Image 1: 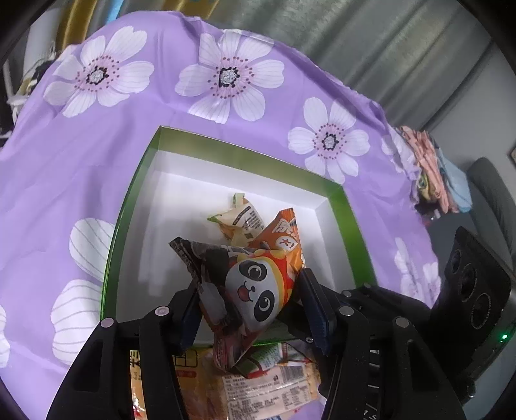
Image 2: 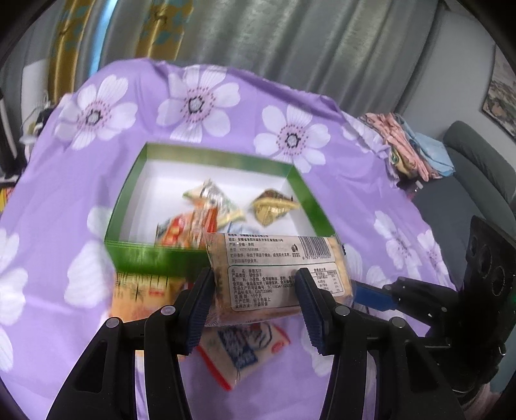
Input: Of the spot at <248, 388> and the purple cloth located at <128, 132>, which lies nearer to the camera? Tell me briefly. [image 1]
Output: the spot at <248, 388>
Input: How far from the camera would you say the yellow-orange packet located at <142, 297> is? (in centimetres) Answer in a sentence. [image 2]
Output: I'd estimate 15.8 cm.
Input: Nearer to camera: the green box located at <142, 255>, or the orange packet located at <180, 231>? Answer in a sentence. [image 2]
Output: The green box sits closer.
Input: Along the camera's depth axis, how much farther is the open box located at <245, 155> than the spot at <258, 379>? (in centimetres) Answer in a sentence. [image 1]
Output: It's 9.8 cm farther away.
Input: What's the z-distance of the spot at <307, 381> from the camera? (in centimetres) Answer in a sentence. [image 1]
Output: It's about 14.5 cm away.
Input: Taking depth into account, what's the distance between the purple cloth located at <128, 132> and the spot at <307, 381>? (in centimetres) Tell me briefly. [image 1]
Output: Looks like 39.1 cm.
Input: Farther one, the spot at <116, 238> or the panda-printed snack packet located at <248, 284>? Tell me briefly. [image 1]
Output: Looks like the spot at <116, 238>.
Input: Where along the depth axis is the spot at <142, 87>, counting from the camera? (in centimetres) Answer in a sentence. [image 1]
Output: The depth is 29.6 cm.
